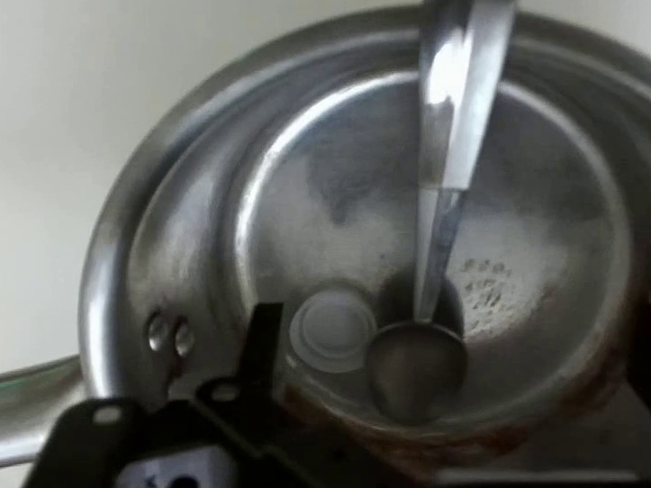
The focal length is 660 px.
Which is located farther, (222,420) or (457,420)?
(457,420)

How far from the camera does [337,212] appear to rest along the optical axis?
21.2 centimetres

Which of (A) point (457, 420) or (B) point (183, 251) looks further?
(A) point (457, 420)

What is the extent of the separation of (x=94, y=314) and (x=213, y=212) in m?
0.051

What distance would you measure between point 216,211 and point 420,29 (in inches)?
3.71

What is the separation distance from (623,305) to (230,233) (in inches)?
4.73

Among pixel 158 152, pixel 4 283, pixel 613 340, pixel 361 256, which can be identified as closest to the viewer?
pixel 158 152

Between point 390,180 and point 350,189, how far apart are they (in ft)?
0.042

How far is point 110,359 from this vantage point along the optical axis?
6.26 inches

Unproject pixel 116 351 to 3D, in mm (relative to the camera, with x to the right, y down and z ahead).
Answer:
(-50, 26, 160)

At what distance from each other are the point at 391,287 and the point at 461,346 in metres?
0.030

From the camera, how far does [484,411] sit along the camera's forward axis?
8.66 inches

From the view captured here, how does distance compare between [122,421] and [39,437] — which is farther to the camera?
[39,437]

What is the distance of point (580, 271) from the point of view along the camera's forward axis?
199mm

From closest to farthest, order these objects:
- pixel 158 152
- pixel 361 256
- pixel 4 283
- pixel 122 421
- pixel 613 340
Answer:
pixel 122 421 < pixel 158 152 < pixel 613 340 < pixel 361 256 < pixel 4 283

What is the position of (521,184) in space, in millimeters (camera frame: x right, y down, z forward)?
(57, -17, 191)

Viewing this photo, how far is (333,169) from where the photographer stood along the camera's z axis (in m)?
0.202

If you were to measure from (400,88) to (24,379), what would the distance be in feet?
0.408

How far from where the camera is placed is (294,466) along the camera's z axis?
0.291 feet

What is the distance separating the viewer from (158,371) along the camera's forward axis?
178mm

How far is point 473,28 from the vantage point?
0.112 metres

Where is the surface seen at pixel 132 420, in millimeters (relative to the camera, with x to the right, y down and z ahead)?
(-31, 29, 108)

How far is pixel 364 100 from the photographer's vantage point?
18.7 centimetres
